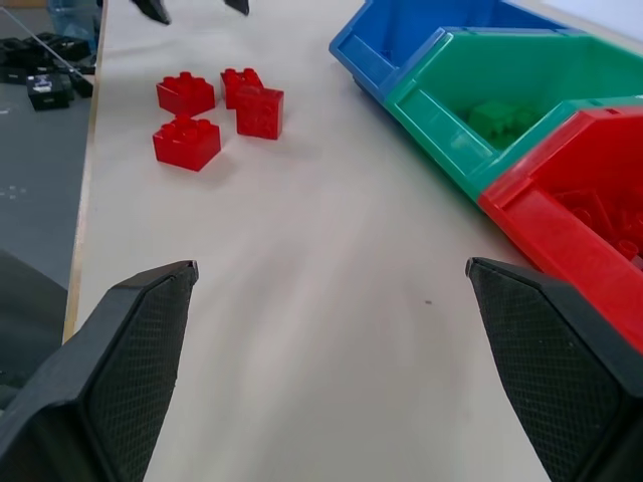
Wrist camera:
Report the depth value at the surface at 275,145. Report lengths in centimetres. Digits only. 29.1
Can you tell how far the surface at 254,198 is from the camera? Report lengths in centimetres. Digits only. 24.3
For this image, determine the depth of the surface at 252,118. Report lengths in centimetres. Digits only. 28.8
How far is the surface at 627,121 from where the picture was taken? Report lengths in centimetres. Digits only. 19.9
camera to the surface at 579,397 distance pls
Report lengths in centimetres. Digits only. 6.3
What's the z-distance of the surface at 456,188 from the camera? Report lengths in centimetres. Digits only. 26.4
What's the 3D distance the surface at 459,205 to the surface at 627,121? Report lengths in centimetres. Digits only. 9.3
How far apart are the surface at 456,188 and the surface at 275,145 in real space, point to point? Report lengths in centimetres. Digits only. 13.1
